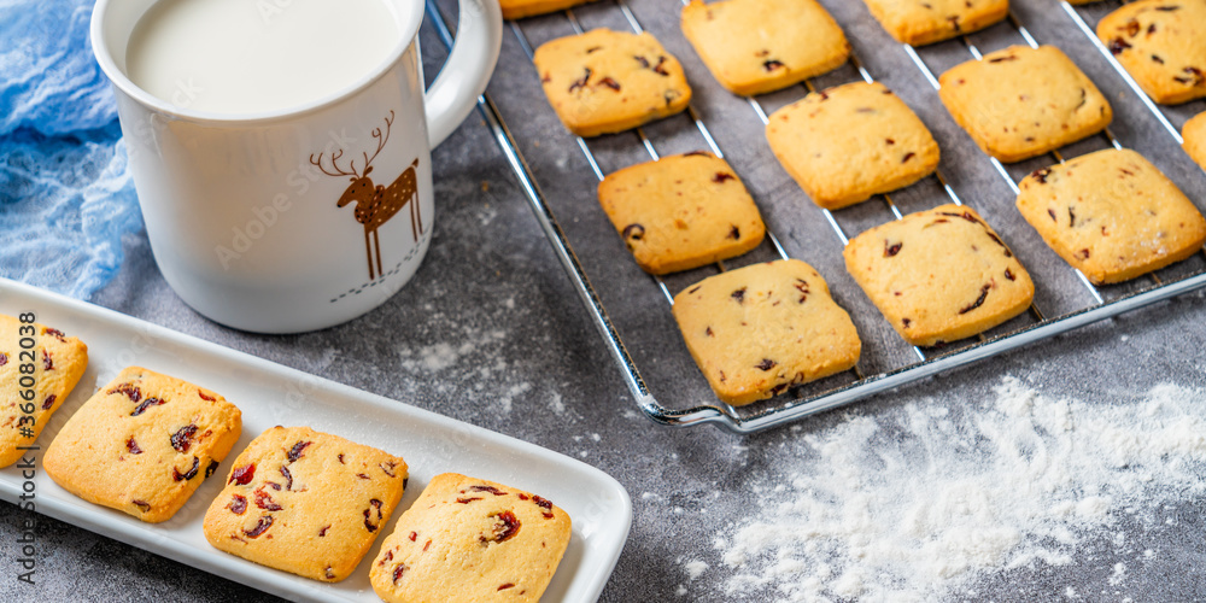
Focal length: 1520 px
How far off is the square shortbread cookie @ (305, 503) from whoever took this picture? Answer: 16.0 in
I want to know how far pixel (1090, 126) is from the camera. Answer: 20.0 in
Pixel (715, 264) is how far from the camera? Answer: 19.1 in
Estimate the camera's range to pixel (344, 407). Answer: 17.1 in
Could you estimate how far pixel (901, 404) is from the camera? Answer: 18.0 in
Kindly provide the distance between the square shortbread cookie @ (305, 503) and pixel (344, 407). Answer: 1.5 in
